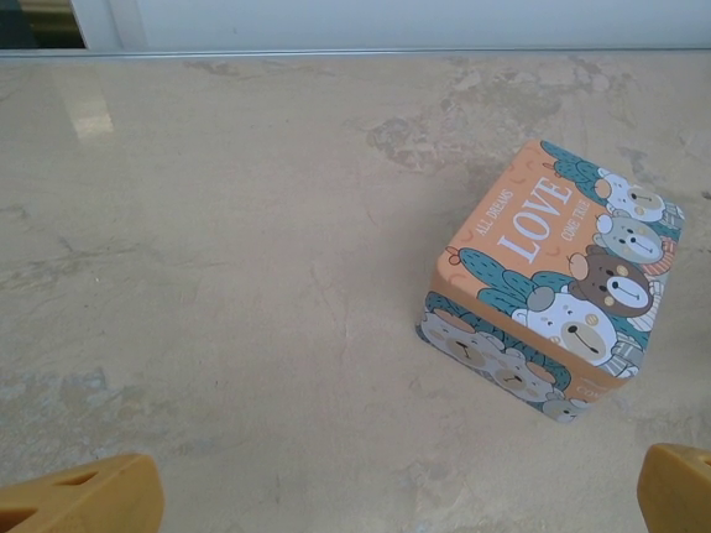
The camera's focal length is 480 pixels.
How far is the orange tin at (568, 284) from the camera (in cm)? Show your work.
Actual span ≈ 12.7 cm
Opposite edges: (465, 224), (649, 332)
Span in pixels = sqrt((649 - 465)^2 + (332 - 224)^2) = 213 px
Depth = focal length * actual span / span in pixels = 480 * 12.7 / 213 = 28.6 cm
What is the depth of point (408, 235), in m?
0.397
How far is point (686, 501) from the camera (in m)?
0.080
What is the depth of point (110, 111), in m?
0.431
